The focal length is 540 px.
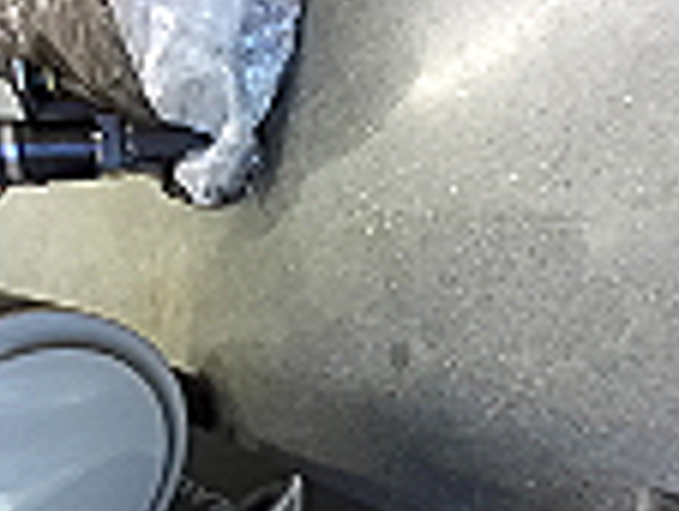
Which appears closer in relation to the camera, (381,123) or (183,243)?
(381,123)

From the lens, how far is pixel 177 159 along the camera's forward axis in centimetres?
51.0

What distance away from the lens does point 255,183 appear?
566mm

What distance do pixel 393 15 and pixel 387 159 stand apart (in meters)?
0.11

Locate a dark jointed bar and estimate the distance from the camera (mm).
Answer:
(57, 147), 482 mm

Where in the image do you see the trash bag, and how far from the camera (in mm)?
[213, 45], 463 mm

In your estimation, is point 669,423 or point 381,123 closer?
point 669,423

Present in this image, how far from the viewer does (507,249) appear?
36.7cm

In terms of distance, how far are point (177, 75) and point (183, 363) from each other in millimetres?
384

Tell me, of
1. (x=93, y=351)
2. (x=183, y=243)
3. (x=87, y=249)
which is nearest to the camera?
(x=93, y=351)

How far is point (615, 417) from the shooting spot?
1.060 ft

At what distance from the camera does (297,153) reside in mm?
514

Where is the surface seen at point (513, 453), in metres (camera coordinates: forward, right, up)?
(0.378, 0.124, -0.142)

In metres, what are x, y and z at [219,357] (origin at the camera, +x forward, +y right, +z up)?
(0.650, -0.138, -0.119)

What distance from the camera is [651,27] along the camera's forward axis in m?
0.29

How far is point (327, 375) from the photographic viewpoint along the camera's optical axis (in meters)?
0.51

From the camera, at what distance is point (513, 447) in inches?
14.86

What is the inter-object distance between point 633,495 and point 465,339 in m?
0.15

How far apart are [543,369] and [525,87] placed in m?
0.19
